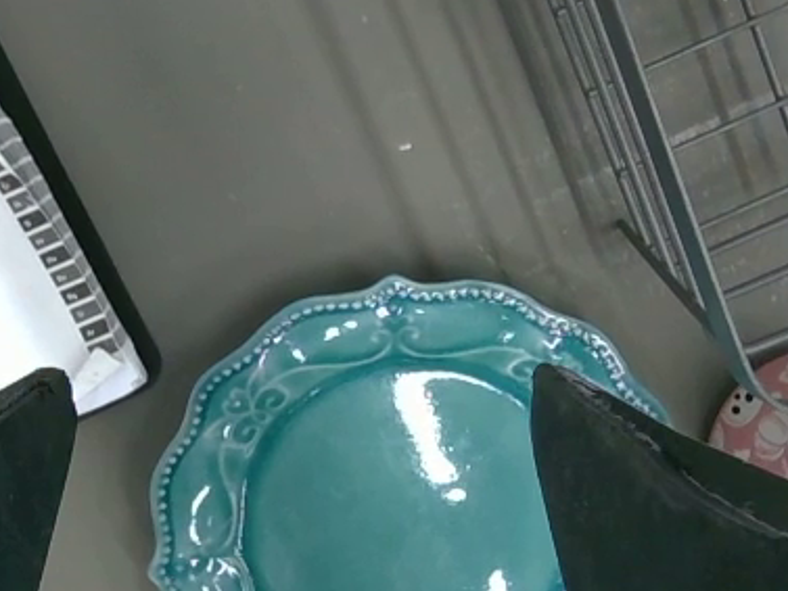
**What is the depth gap between the gripper fingertips and the teal plate at 398,554, along the approach direction only?
[a] 4.7 cm [b] 10.2 cm [c] 22.1 cm [d] 47.9 cm**
a

**Relative to the gripper, is the teal plate at 398,554 on the left?
[a] Yes [b] No**
b

